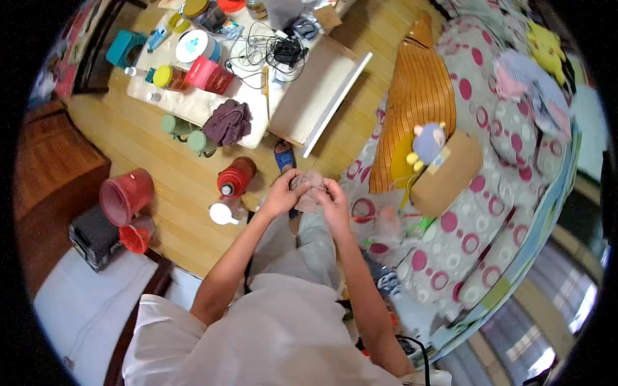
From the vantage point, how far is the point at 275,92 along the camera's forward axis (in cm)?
58.7

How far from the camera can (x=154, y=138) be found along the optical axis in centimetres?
99.4

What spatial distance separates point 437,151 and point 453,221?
0.404 meters

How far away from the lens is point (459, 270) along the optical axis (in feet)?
2.553

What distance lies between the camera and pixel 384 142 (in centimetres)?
84.4

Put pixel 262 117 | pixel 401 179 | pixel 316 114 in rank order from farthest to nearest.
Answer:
pixel 316 114 > pixel 401 179 > pixel 262 117

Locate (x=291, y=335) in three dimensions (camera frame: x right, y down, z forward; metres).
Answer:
(-0.033, 0.206, 0.237)

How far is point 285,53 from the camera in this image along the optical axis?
1.713 feet

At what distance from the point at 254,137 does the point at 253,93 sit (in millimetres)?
154

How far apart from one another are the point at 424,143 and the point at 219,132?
0.784 meters

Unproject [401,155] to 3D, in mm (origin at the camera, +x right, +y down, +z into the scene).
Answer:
(379, -175, 783)

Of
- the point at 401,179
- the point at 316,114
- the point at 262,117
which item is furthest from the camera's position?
the point at 316,114

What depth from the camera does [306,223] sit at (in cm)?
70.5

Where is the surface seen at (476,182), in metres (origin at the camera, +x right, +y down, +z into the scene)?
(0.831, -0.066, 0.757)

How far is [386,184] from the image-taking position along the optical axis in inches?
33.02

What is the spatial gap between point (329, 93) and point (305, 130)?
9.11 inches

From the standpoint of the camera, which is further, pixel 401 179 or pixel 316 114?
pixel 316 114

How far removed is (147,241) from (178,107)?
1.194 metres

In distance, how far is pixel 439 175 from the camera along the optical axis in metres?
0.780

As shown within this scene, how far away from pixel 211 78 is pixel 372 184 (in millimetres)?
748

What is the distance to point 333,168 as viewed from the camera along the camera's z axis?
1.207 meters

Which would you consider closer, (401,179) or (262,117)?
(262,117)
